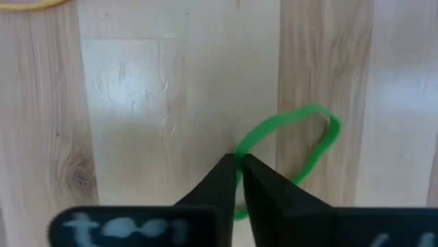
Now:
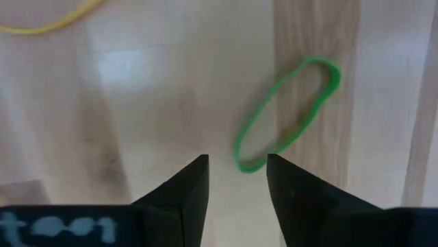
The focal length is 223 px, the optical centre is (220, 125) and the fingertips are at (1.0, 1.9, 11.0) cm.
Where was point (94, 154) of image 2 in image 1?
[63, 154]
